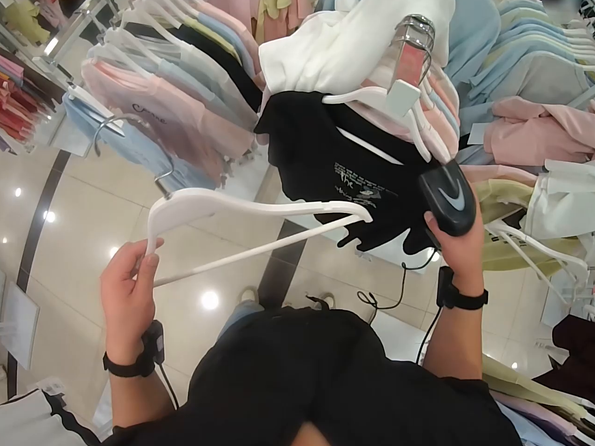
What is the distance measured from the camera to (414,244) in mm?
634

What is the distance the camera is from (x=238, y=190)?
144.8cm

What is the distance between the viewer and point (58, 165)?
1.545 m

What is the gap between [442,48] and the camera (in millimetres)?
375

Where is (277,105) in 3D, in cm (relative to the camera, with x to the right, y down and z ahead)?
(-3.4, -21.8, 50.2)

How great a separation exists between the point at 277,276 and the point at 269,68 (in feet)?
3.817

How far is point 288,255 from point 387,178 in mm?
999

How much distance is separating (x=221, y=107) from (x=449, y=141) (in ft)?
1.475

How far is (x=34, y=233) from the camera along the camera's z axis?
4.659 ft

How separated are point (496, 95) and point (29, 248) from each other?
2624mm

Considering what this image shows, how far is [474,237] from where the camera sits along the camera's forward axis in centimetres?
36.0

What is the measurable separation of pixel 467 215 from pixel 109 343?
0.505 m

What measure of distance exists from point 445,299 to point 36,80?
1.855m

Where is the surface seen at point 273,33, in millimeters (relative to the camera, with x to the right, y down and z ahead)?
(-53, -535, 679)

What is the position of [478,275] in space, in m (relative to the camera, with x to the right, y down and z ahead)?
(0.280, 0.078, 0.372)

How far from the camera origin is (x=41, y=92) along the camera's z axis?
3.080 ft

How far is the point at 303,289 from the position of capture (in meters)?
1.469

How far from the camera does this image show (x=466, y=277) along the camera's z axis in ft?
1.220
